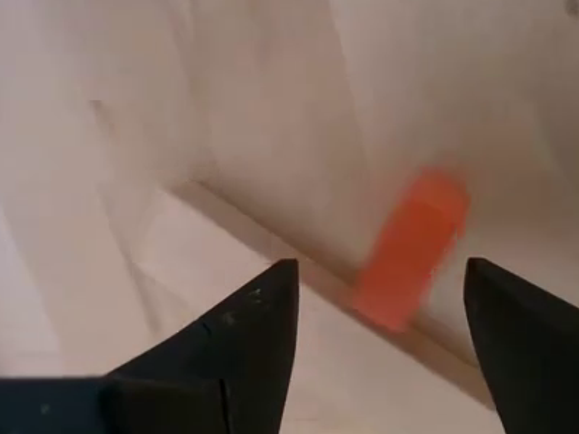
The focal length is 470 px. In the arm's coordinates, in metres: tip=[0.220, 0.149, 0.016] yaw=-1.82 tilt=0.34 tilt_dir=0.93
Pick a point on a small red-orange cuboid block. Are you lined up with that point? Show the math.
Small red-orange cuboid block: at (412, 248)
Where the gripper would land: (404, 260)
Error right in the image ≈ 0.001 m
Error up in the image ≈ 0.003 m
Image right, in the arm's axes = (cos(yaw), sin(yaw)) = (cos(-1.82), sin(-1.82)) = (-0.247, -0.969)
Image up, in the arm's axes = (-sin(yaw), cos(yaw)) = (0.969, -0.247)
Move = error right * image right + error up * image up = 0.001 * (-0.247, -0.969) + 0.003 * (0.969, -0.247) = (0.003, -0.002) m
New position = tip + move = (0.220, 0.149) + (0.003, -0.002) = (0.223, 0.147) m
Distance to move = sqrt(0.003^2 + (-0.002)^2) = 0.004 m
Lined up (within 0.02 m)? 0.004 < 0.02, so yes
